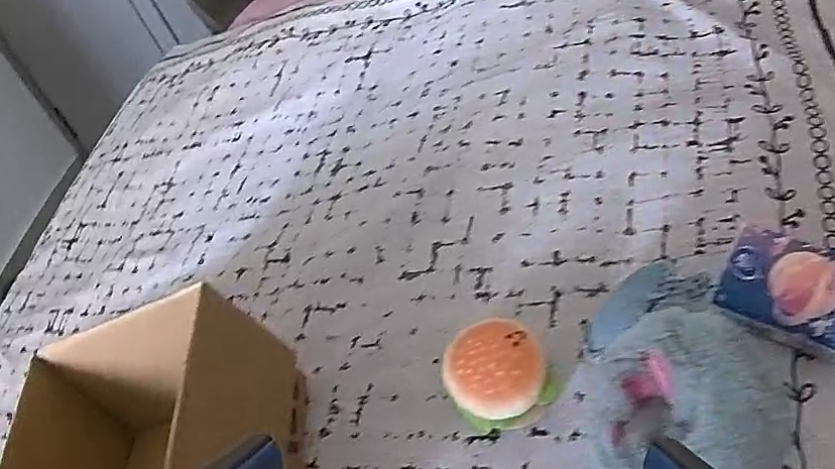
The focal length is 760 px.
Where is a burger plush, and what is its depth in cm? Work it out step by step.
Position in the image: (494, 373)
Opposite edges: (472, 325), (522, 425)
Size in the image = sqrt((522 - 472)^2 + (425 - 325)^2) = 112 px
True size: about 5.5 cm
Depth = focal length * true size / size in the image = 760 * 5.5 / 112 = 37.3 cm
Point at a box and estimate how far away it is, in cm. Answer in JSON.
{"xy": [227, 378], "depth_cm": 35.0}
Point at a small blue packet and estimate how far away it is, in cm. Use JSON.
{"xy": [792, 290], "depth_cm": 33.3}
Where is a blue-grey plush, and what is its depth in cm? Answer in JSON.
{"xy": [699, 397], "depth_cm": 26.5}
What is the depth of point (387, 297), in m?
0.448
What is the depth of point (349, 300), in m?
0.458
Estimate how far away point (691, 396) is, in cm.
26.8
